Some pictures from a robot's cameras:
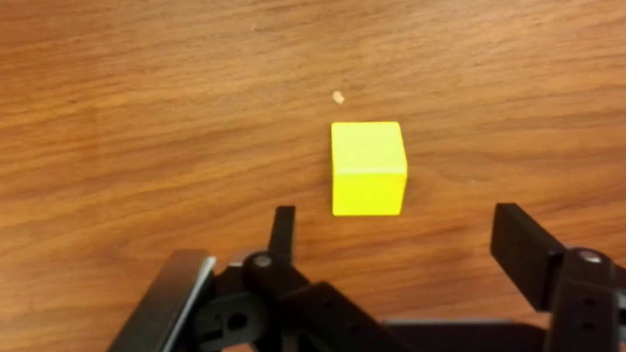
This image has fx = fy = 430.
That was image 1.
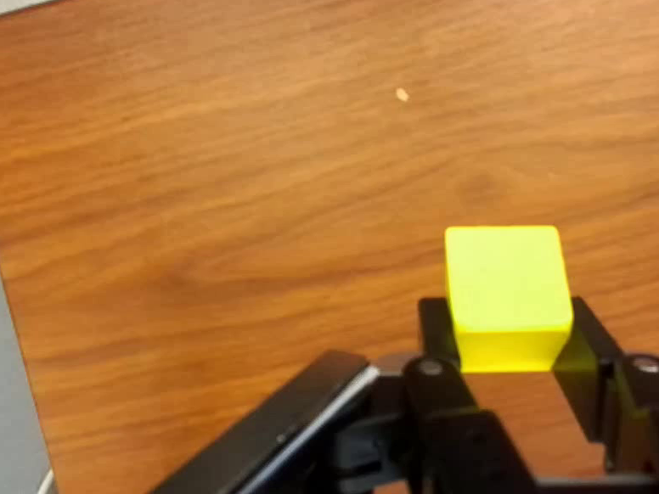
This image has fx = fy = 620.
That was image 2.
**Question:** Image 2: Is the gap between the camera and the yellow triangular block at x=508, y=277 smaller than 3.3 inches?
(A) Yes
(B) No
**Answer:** (B) No

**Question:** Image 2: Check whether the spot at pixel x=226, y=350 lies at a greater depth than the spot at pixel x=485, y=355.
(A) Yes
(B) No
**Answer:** (A) Yes

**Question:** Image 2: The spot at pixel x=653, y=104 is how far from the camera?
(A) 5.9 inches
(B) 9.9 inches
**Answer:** (B) 9.9 inches

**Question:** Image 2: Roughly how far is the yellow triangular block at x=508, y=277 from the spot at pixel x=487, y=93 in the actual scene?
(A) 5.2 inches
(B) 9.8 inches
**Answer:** (A) 5.2 inches

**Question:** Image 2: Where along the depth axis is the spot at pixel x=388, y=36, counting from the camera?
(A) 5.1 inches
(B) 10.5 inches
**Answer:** (B) 10.5 inches

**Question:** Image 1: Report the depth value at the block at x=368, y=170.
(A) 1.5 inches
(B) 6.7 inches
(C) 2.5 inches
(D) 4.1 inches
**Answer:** (B) 6.7 inches

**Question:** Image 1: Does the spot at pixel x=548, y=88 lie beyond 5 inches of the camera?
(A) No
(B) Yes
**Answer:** (B) Yes

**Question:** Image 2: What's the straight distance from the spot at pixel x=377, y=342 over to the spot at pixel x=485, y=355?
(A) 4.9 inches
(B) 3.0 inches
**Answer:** (A) 4.9 inches

